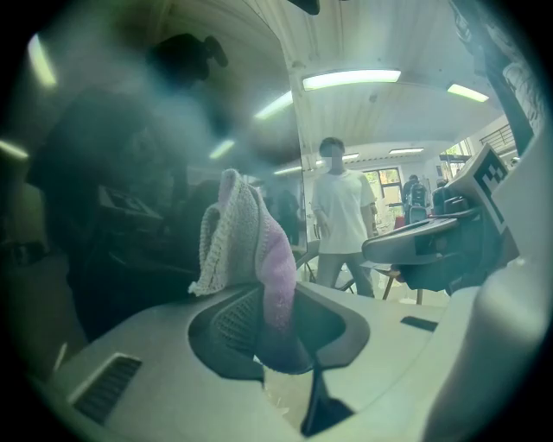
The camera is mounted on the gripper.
Prompt: Next, the distance between the point at 276,287 and the point at 288,330. I need it in m.
Response: 0.044 m

Prompt: Is it more than 0.2 m from the camera to the point at 288,330?
Response: Nope

Prompt: depth of the point at 276,287
I need it in m.
Response: 0.100 m

